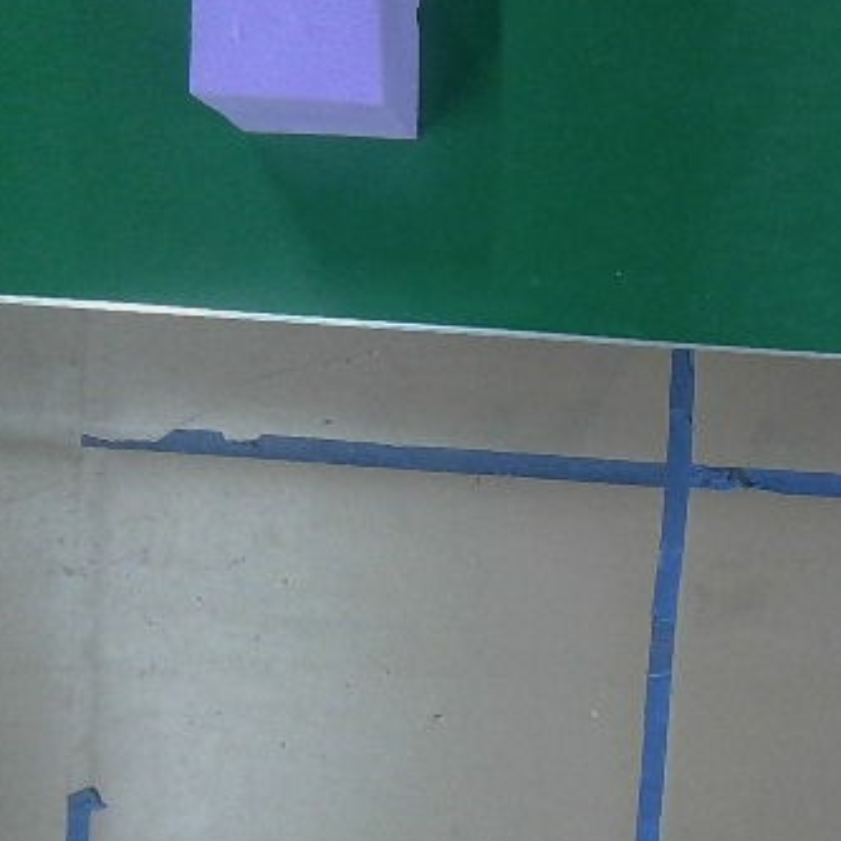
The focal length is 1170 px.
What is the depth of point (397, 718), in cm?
50.8
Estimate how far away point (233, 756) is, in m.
0.512
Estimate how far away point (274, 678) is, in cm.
50.8
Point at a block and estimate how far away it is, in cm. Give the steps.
Location: (309, 26)
Endpoints: (190, 34), (417, 34)
Apparent size = 417 - 190 = 227 px
Actual size: about 7.3 cm
Distance = focal length * actual size / apparent size = 1170 * 7.3 / 227 = 37.6 cm
